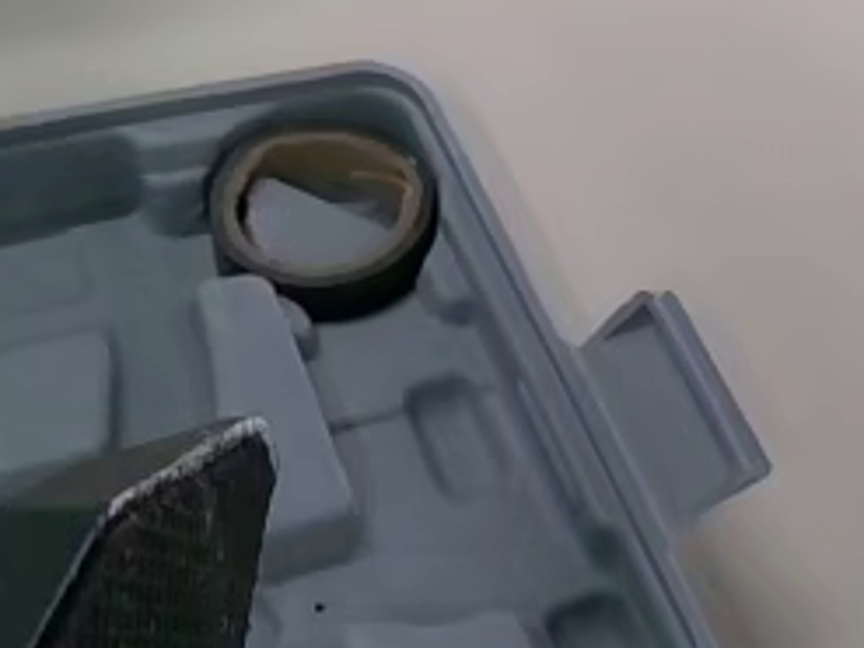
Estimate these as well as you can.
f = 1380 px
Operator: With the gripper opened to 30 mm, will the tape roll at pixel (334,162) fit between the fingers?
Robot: No.
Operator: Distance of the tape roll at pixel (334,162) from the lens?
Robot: It's roughly 10.8 in from the lens.
